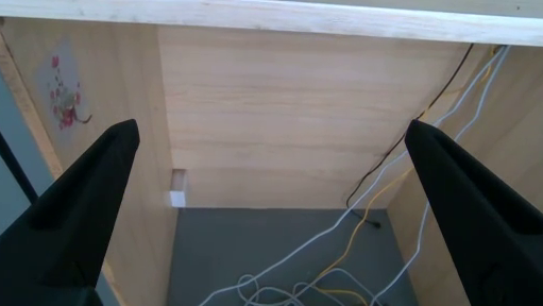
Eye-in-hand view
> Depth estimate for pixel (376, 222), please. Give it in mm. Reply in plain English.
From the viewpoint of this photo, pixel (376, 222) is 1196 millimeters away.
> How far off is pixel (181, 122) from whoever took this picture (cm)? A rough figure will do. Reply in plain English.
The camera is separated from pixel (181, 122) by 85 centimeters.
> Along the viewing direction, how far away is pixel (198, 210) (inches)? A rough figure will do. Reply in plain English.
Pixel (198, 210) has a depth from the camera of 44 inches.
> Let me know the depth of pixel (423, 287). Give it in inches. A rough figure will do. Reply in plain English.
Looking through the camera, pixel (423, 287) is about 41 inches away.
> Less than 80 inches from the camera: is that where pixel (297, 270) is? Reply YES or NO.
YES
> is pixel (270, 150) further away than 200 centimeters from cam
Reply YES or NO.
NO
